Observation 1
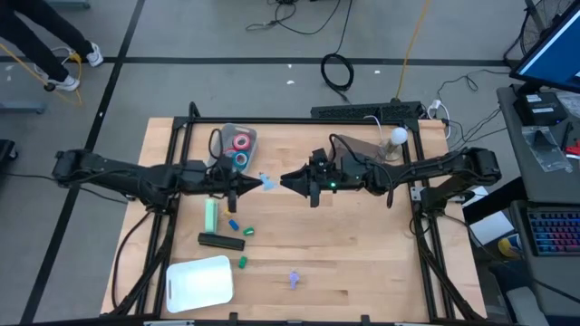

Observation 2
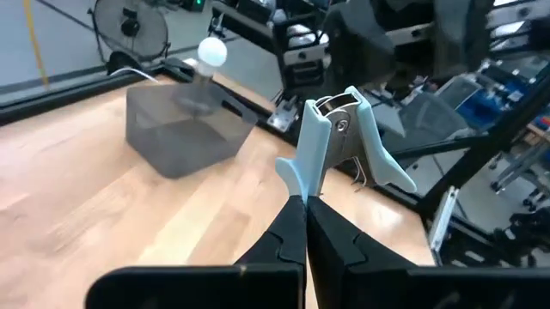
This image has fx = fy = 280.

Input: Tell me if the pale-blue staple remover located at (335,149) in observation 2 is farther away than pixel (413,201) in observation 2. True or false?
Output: False
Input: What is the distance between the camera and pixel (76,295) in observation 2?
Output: About 0.255 m
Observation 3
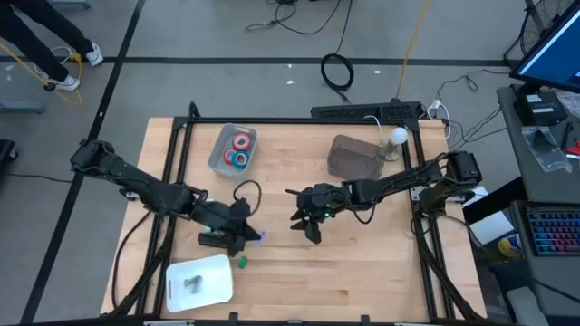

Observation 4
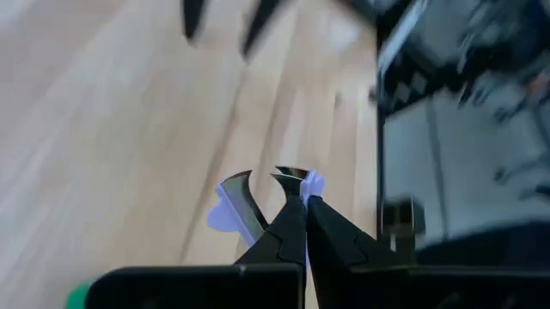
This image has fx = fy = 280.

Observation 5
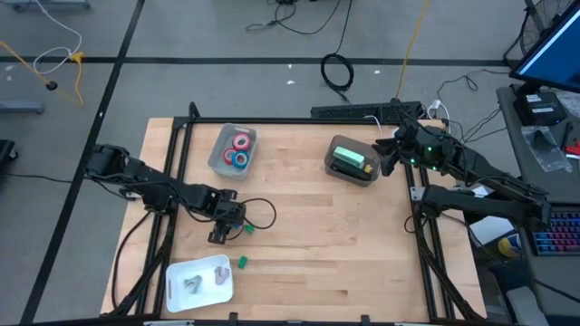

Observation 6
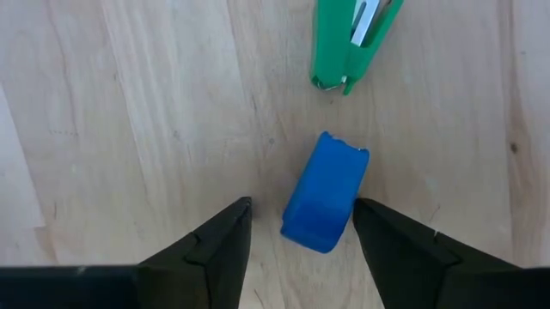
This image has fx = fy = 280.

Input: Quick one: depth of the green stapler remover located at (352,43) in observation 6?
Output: About 0.088 m
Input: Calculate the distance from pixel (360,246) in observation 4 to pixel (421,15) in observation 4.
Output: About 0.612 m
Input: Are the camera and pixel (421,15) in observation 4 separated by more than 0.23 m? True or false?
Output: True
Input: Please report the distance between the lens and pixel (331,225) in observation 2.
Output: About 0.079 m
